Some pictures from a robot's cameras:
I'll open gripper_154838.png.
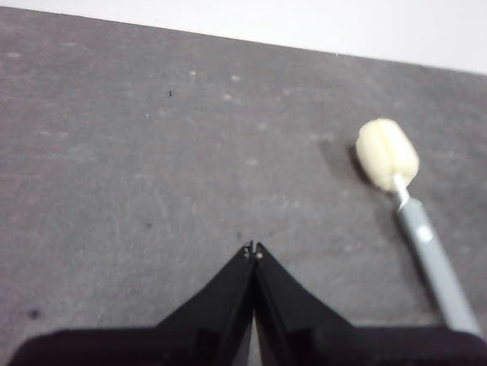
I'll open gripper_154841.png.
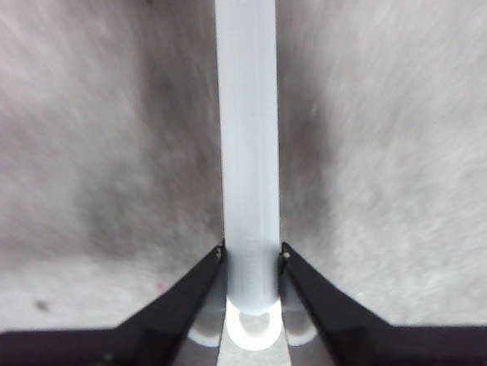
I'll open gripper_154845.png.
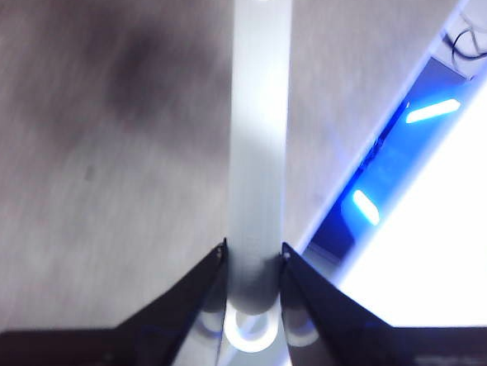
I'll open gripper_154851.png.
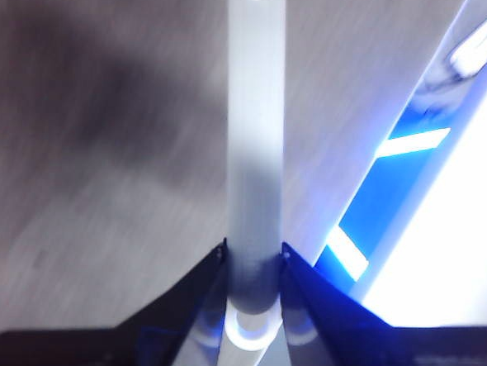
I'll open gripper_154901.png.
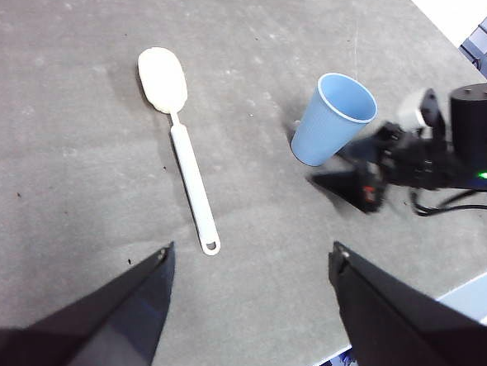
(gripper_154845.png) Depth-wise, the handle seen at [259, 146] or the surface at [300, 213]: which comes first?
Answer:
the handle seen at [259, 146]
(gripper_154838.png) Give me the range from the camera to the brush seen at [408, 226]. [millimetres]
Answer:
338 mm
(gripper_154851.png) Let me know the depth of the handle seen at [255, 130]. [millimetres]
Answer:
109 mm
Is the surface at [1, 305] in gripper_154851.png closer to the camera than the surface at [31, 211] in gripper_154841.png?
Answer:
nope
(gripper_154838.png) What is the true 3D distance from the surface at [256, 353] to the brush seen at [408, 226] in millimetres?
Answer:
188 mm
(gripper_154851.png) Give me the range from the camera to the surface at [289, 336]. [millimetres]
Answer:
110 mm
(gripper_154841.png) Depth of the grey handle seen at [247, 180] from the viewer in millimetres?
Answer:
111 mm
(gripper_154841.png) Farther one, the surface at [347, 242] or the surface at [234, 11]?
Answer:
the surface at [347, 242]
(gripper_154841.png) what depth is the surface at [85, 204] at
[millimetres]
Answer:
143 mm
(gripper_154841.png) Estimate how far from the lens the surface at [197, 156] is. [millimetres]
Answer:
148 mm
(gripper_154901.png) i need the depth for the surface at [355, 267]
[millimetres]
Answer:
109 mm
